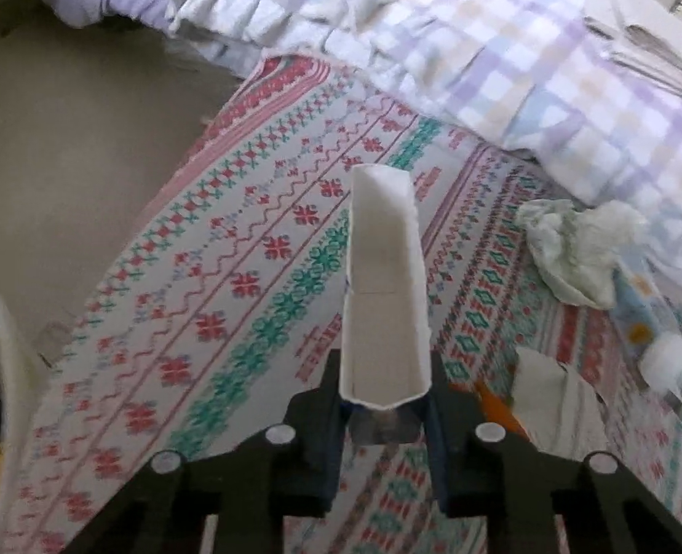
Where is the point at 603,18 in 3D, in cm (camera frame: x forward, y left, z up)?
(18.3, -19.1, 19.7)

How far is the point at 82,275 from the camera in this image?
468mm

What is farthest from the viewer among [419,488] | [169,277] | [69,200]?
[69,200]

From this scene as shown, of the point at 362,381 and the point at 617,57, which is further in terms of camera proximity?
the point at 617,57

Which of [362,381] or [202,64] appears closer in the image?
[362,381]

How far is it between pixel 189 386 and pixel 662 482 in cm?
31.9

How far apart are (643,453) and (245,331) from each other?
27.5 centimetres

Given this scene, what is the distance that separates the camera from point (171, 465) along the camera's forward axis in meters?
0.07

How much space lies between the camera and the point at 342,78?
0.926 ft

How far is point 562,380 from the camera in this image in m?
0.18

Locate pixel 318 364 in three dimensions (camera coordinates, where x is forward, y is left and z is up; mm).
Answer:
(176, 11, -41)

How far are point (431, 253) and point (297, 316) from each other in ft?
0.30

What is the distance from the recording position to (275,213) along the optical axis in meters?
0.21

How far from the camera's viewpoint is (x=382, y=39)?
0.24 metres

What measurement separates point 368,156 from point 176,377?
7.29 inches

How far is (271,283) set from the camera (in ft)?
0.63

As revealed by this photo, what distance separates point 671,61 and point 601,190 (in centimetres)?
12.7

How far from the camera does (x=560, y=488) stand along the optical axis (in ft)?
0.19

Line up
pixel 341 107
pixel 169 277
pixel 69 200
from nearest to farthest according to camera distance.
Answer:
pixel 169 277 < pixel 341 107 < pixel 69 200

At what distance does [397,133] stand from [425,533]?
0.853 ft

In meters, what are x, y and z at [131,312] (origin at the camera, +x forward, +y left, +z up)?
(0.164, 0.103, -0.018)

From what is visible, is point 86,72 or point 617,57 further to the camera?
point 86,72

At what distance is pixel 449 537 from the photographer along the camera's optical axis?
0.14m
